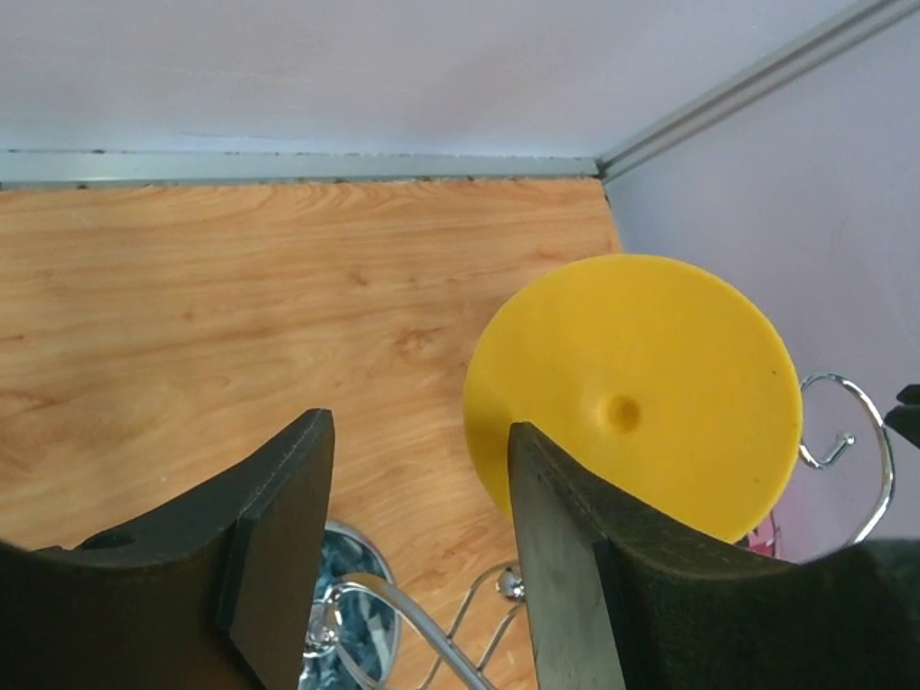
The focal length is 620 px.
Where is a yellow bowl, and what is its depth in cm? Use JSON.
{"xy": [631, 358], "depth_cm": 14.5}
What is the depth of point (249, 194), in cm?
48.4
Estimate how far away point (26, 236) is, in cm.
38.5
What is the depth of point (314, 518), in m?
0.124
